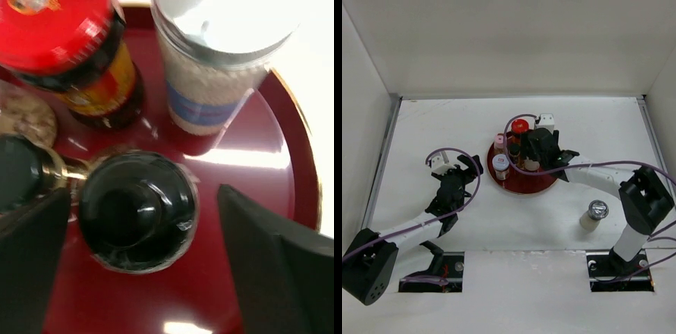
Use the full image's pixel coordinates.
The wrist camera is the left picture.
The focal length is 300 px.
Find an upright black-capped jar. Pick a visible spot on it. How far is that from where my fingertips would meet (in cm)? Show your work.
Where the fingertips would meet: at (143, 193), depth: about 14.9 cm
Upright black-capped jar: at (137, 224), depth: about 10.4 cm
Ahead = object depth - fingertip depth = 10.4 - 14.9 = -4.5 cm
Right of the fingertips: about -0.1 cm
Down from the fingertips: about 0.5 cm
Total distance = sqrt(ahead^2 + right^2 + down^2) = sqrt((-4.5)^2 + (-0.1)^2 + 0.5^2) = 4.5 cm
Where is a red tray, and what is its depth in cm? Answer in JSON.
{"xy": [259, 190], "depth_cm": 24.0}
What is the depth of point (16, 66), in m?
0.129
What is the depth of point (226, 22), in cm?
10.3
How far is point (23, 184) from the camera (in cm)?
14.7
